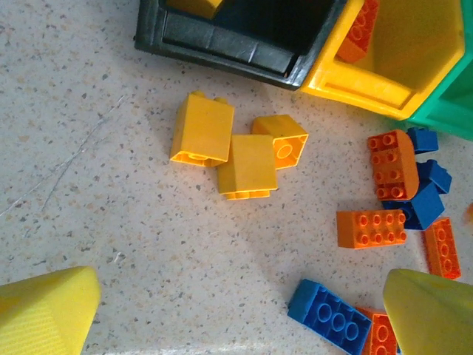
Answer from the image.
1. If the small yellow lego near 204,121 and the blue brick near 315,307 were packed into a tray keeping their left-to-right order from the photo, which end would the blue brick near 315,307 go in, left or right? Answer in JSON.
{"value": "right"}
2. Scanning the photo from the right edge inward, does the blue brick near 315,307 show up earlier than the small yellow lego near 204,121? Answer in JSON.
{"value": "yes"}
